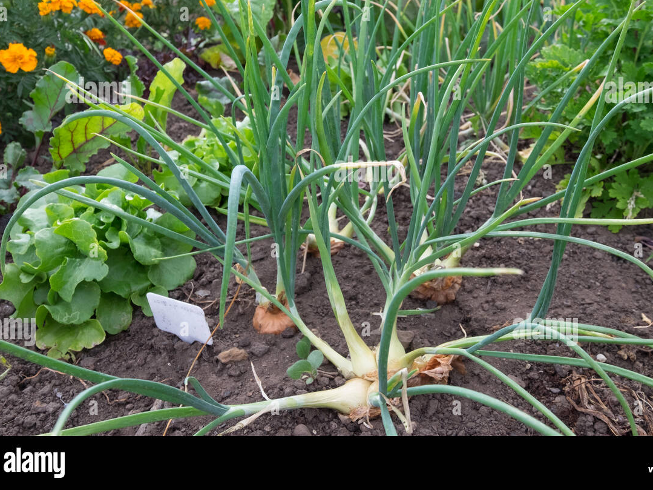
[request] How wide does the lettuce plant near (90,261) measure? Reply in plain English.
[reply] Looks like 19.1 centimetres.
[request] Give me the range from the camera to the white plant marker near (180,319). Reply in plain English.
[reply] About 75.4 centimetres from the camera.
